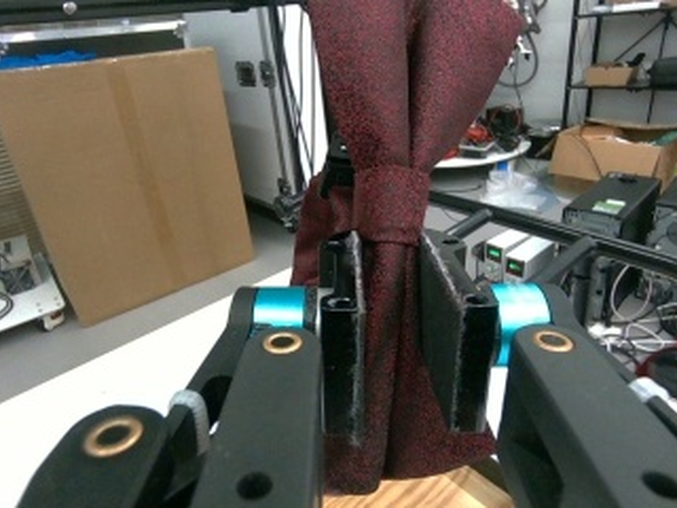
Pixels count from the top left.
Q1. camera to the spot at (13, 30) distance pls
Use feet.
A1. 5.1 ft from the camera.

Q2. At what distance from the camera does the spot at (415, 51) appear, in feet?
A2. The spot at (415, 51) sits about 0.3 ft away.

Q3. Which of the two, the spot at (238, 98) or the spot at (53, 242), is further from the camera?
A3. The more distant is the spot at (238, 98).

Q4. Which one's further back, the spot at (267, 214) or the spot at (546, 96)?
A4. I think the spot at (546, 96).

Q5. How far does the spot at (53, 360) lie from the point of view of this shot, in feet?
A5. The depth is 5.2 ft.

